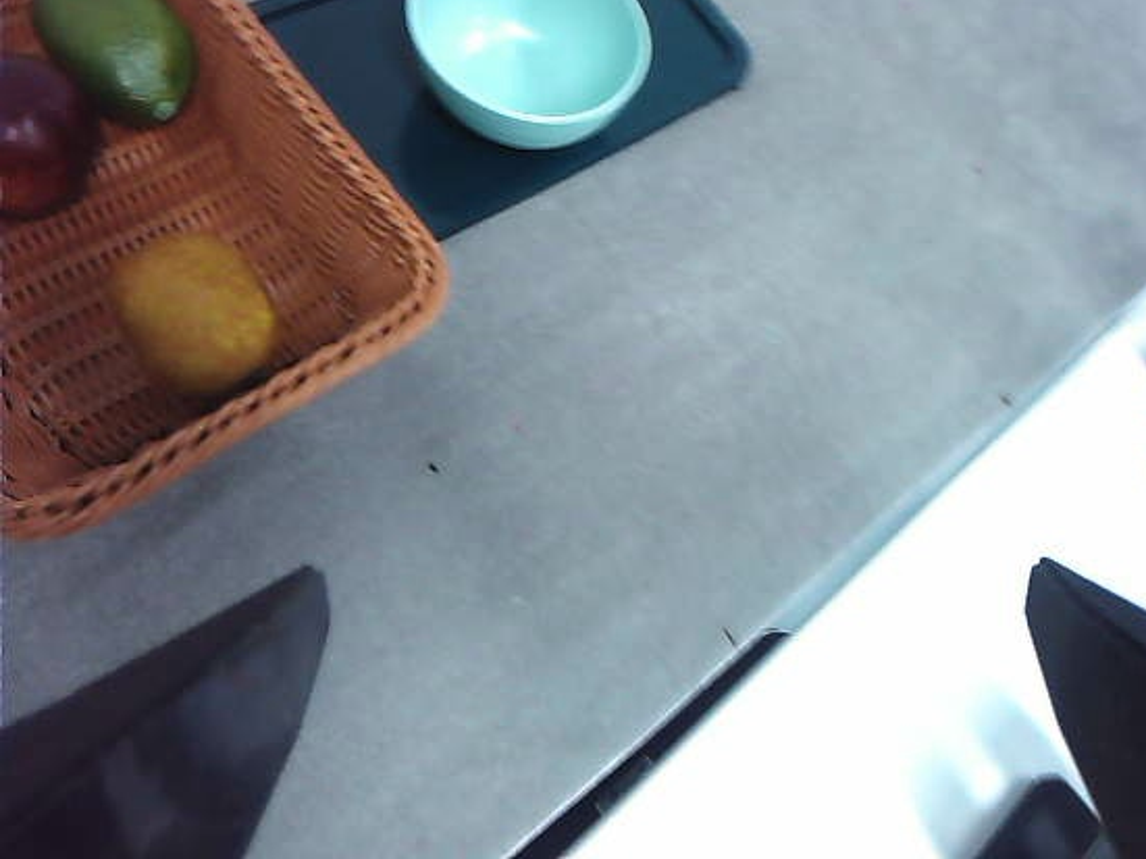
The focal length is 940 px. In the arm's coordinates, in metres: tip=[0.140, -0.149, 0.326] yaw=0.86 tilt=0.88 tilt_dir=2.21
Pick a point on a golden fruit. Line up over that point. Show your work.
Golden fruit: at (196, 308)
Going straight down, the gripper lands at: (499, 785)
Gap right in the picture ~ -0.136 m
Gap up in the picture ~ 0.164 m
Picture right, in the arm's axes = (cos(yaw), sin(yaw)) = (cos(0.86), sin(0.86)) = (0.652, 0.758)
Picture up, in the arm's axes = (-sin(yaw), cos(yaw)) = (-0.758, 0.652)
Move = gap right * picture right + gap up * picture up = -0.136 * (0.652, 0.758) + 0.164 * (-0.758, 0.652) = (-0.213, 0.004) m
Goal = tip + move = (0.140, -0.149) + (-0.213, 0.004) = (-0.073, -0.145) m
Distance to move = sqrt((-0.213)**2 + 0.004**2) = 0.213 m
Already lined up (within 0.02 m)? 0.213 >= 0.02, so no
